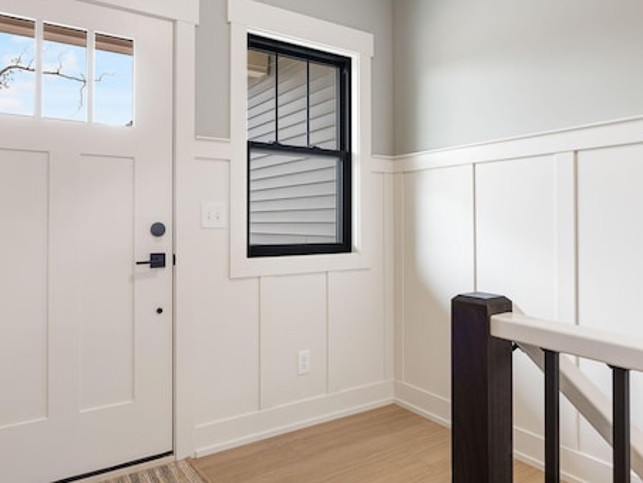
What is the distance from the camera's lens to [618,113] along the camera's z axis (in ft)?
6.82

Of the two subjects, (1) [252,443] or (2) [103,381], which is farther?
(1) [252,443]

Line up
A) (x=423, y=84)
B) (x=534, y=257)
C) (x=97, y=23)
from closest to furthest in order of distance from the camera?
(x=97, y=23)
(x=534, y=257)
(x=423, y=84)

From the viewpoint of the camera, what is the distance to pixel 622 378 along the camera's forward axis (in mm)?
827

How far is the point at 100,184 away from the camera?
2059mm

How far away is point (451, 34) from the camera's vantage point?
2750 millimetres

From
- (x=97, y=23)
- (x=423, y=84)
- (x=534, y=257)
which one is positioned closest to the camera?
(x=97, y=23)

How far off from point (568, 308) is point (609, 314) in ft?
0.57

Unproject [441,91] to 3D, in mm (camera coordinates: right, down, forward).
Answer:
(724, -913, 2816)

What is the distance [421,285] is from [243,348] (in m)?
1.19

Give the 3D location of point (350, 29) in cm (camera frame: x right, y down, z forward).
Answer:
(18, -135, 287)

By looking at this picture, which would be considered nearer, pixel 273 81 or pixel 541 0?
pixel 541 0

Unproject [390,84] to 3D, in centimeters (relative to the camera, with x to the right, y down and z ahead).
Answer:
(46, -107, 311)

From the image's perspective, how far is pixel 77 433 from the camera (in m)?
2.05

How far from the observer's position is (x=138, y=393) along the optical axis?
7.22ft

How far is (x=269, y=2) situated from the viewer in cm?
253

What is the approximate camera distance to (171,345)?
2284 millimetres

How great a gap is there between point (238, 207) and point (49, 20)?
1228 millimetres

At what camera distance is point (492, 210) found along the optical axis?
2.58 m

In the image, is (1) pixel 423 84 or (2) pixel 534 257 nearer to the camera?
(2) pixel 534 257

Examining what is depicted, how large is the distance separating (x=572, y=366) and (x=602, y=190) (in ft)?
4.87

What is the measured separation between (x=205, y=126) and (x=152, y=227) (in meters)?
0.60

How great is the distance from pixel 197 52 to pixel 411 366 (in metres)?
2.30
